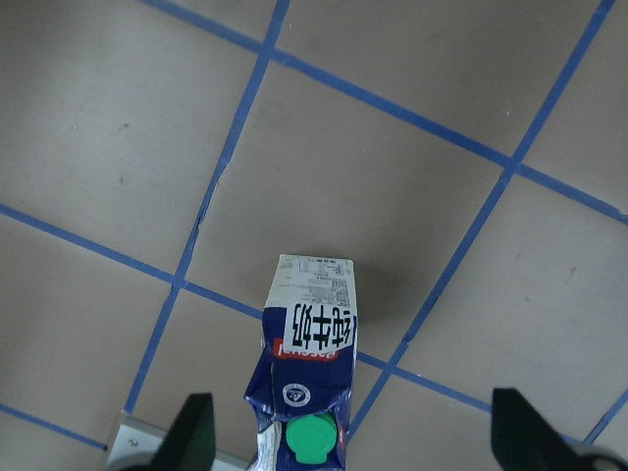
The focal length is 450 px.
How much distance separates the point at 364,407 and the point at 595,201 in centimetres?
31.1

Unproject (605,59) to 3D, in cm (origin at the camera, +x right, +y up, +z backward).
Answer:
(23.3, 14.1, -36.6)

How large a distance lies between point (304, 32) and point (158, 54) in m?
0.126

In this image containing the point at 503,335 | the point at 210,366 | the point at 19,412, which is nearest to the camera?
the point at 503,335

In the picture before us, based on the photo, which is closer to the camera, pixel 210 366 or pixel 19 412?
pixel 210 366

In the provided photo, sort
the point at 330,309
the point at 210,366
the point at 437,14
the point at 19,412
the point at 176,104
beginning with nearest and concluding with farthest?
the point at 330,309 < the point at 437,14 < the point at 176,104 < the point at 210,366 < the point at 19,412

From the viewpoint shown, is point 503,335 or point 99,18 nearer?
point 99,18

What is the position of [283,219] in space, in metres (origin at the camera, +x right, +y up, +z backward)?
(-0.035, 0.013, -0.430)

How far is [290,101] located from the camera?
1.287 feet

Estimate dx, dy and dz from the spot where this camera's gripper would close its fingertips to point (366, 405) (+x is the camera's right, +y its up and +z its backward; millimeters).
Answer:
(41, -131, -340)

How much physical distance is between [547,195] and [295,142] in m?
0.231

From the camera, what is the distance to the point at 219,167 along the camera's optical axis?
416mm

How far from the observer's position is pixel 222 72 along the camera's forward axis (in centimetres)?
38.7

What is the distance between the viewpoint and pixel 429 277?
44.2 cm

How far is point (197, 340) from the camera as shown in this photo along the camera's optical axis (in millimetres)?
482

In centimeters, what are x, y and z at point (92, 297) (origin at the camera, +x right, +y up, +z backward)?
(-23.7, -6.8, -47.2)

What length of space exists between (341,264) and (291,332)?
11.2cm

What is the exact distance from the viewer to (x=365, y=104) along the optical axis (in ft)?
1.278

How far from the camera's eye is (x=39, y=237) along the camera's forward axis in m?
0.451

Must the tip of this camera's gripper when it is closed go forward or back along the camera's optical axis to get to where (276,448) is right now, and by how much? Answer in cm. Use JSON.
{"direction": "forward", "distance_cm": 11.3}

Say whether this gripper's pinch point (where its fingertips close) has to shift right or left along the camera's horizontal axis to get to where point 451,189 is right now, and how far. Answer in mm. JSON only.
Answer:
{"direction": "right", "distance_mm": 109}

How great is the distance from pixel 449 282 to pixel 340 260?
114mm

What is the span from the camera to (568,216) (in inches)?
16.26

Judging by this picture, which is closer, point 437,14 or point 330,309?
point 330,309

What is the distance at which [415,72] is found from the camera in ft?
1.242

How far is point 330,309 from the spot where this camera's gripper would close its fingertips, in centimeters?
16.9

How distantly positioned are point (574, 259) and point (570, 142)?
0.367 feet
